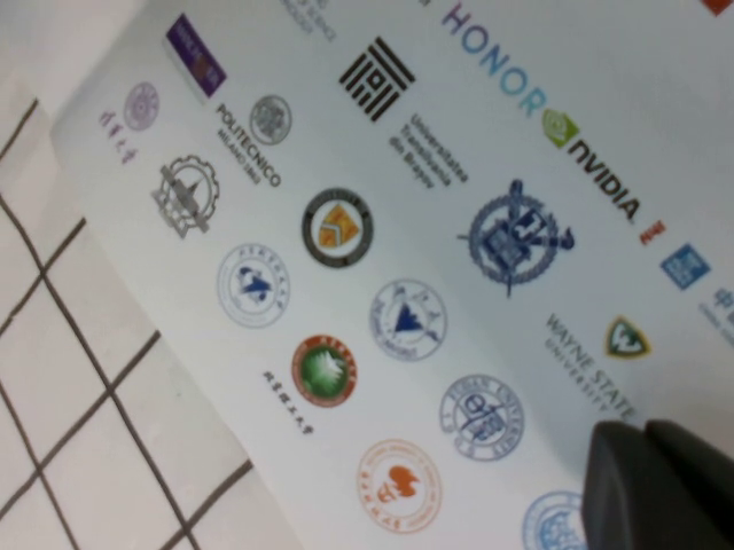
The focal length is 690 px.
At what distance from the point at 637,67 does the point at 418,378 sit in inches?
2.88

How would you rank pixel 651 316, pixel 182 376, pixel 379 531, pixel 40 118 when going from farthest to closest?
pixel 40 118
pixel 182 376
pixel 379 531
pixel 651 316

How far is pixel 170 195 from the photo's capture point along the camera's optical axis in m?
0.171

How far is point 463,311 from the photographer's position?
0.140m

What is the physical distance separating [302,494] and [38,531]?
4.48 inches

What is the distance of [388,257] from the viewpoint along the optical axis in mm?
146

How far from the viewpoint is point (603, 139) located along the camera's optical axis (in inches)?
5.05

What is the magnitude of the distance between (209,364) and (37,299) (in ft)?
0.287

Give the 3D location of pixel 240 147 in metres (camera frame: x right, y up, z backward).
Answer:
(-0.029, 0.033, -0.161)

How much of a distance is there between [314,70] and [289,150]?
0.018m

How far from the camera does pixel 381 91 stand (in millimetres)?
146

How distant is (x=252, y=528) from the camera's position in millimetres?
180

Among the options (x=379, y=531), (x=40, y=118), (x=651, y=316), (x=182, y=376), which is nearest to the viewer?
(x=651, y=316)

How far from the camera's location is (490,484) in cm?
14.1

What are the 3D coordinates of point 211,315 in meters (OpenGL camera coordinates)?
(-0.037, -0.006, -0.166)

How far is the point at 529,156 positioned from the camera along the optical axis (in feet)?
0.440

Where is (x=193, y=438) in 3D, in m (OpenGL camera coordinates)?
(-0.047, -0.040, -0.191)

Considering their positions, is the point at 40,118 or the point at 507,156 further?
the point at 40,118

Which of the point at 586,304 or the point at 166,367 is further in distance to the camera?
the point at 166,367

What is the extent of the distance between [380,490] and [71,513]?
115 millimetres

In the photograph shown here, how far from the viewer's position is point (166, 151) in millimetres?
172

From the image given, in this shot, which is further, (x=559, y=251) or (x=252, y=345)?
(x=252, y=345)

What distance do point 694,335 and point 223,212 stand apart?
0.338 ft
